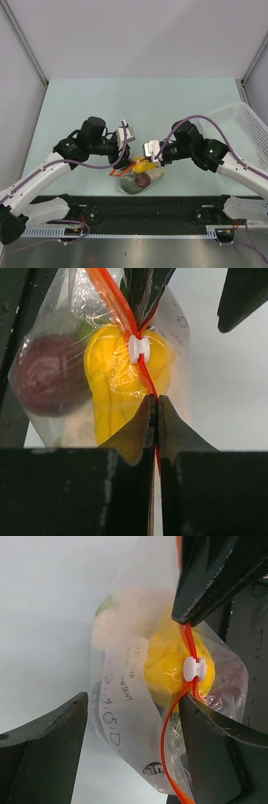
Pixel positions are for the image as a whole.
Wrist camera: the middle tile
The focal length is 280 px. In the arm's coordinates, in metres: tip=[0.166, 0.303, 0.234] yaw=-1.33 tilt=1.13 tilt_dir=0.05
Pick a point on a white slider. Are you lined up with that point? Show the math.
White slider: at (138, 347)
Going straight down, the gripper lands at: (95, 414)
Error right in the picture: about -0.007 m (measured parallel to the ground, though from here the point appears right of the landing spot)
Error up in the picture: about 0.031 m
Picture right, in the arm's axes = (cos(yaw), sin(yaw)) = (cos(-1.33), sin(-1.33)) = (0.238, -0.971)
Picture up, in the arm's axes = (-sin(yaw), cos(yaw)) = (0.971, 0.238)
Move = error right * picture right + error up * picture up = -0.007 * (0.238, -0.971) + 0.031 * (0.971, 0.238) = (0.028, 0.014) m
Goal = tip + move = (0.166, 0.303) + (0.028, 0.014) = (0.194, 0.317) m
Length of the move = sqrt(0.028^2 + 0.014^2) = 0.031 m
Lined up (within 0.02 m)? 0.031 >= 0.02, so no
